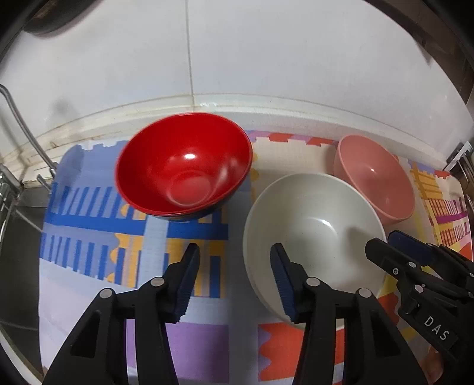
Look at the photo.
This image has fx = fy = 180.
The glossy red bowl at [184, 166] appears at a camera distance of 18.5 centimeters.
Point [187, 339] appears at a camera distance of 11.6 centimeters.
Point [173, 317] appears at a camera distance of 6.2 centimeters.
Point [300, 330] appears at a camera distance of 12.2 centimeters.
